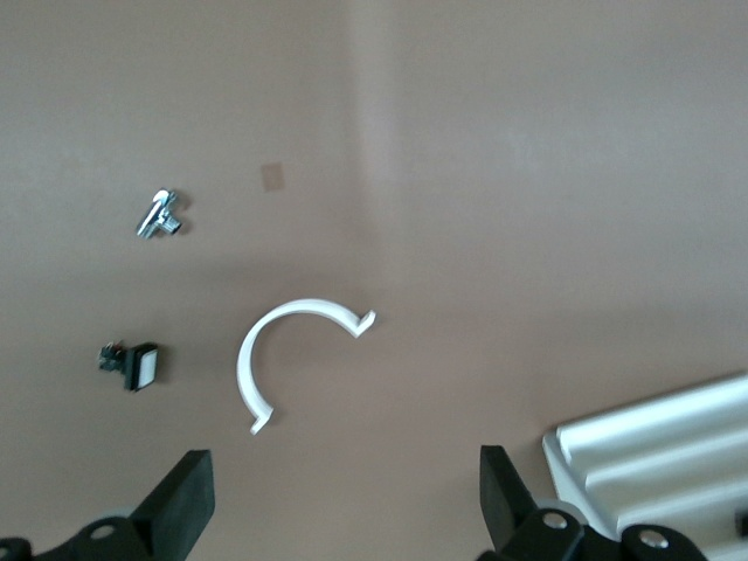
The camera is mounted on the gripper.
Report the distance the white curved clip at [244, 365] lies ahead of the fingertips along the gripper's heading. Answer in millimetres. Answer in JSON. -> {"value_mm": 361}
hmm, the white curved clip at [244, 365]... left of my hand or right? Answer in JSON. -> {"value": "left"}
